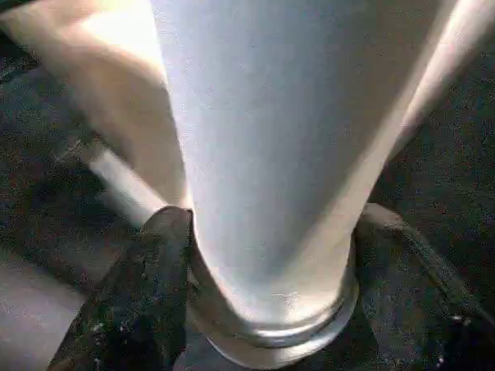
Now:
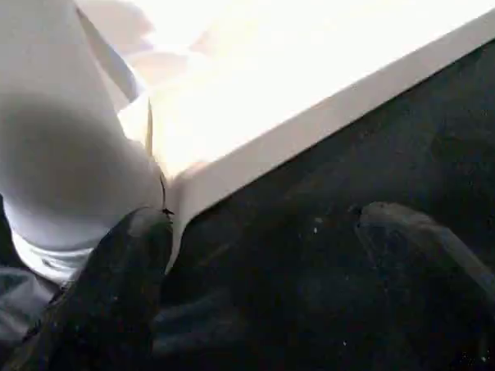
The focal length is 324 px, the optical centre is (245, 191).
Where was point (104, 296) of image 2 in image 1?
on the gripper
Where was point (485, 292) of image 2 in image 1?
on the gripper
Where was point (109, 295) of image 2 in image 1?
on the gripper
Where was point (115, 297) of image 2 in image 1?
on the gripper
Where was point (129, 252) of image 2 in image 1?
on the gripper
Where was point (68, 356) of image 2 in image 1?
on the gripper
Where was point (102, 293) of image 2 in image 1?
on the gripper
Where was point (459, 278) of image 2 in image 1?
on the gripper
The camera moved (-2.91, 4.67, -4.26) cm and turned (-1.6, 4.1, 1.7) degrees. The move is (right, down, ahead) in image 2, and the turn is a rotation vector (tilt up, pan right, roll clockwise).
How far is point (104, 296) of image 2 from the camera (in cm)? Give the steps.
In image 1: it moves with the camera, so can't triangulate
Depth by eye ~ 6.2 cm
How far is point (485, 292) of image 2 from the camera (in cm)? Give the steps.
In image 1: it moves with the camera, so can't triangulate
Depth by eye ~ 5.9 cm
